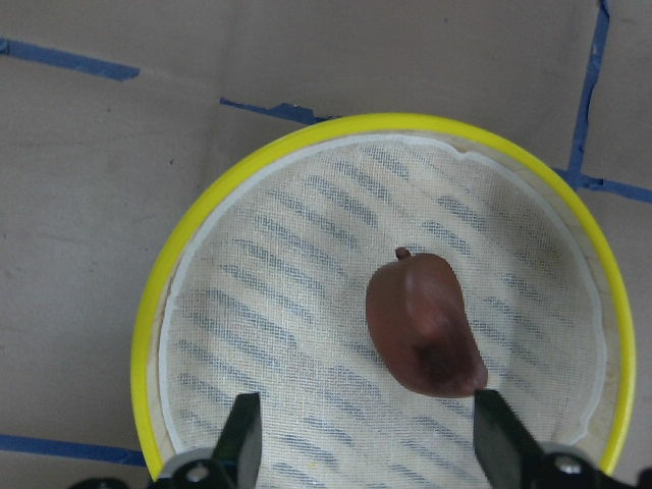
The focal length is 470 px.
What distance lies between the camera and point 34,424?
0.981ft

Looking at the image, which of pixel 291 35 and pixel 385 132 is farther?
pixel 291 35

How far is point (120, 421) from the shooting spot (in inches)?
12.01

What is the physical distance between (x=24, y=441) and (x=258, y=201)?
0.231 metres

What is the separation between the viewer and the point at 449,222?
0.774 ft

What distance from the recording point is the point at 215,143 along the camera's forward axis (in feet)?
0.997

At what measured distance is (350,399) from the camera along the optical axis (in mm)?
233

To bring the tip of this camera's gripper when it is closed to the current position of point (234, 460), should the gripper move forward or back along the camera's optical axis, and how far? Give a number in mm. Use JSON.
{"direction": "back", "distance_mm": 47}

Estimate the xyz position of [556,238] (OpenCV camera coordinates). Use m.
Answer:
(0.110, -0.004, 0.228)

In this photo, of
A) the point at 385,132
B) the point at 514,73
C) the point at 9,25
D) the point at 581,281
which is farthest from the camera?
the point at 514,73

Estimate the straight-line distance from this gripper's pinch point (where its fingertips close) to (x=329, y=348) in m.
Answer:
0.072

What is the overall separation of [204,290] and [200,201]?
0.049 metres

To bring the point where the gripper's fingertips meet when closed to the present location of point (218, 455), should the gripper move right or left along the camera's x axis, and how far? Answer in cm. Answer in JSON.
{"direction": "left", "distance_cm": 3.9}

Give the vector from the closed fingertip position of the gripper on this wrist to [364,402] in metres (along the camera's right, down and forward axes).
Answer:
(0.005, 0.020, 0.074)

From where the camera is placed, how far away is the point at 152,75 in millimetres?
297

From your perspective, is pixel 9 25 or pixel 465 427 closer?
pixel 465 427

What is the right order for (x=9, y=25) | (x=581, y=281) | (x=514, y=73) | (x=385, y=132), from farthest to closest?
1. (x=514, y=73)
2. (x=9, y=25)
3. (x=581, y=281)
4. (x=385, y=132)

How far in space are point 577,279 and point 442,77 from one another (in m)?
0.165

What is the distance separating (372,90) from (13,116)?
0.225 meters

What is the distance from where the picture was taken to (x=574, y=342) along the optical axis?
0.770ft

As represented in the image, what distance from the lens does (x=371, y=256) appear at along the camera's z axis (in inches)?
9.13

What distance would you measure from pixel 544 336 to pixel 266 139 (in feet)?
0.661

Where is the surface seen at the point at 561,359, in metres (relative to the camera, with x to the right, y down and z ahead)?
(0.118, 0.057, 0.239)

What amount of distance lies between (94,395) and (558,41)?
0.393 metres

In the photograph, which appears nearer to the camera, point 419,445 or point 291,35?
point 419,445

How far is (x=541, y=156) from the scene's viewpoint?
13.07 inches

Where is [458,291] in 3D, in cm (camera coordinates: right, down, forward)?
(6.1, 2.1, 22.2)
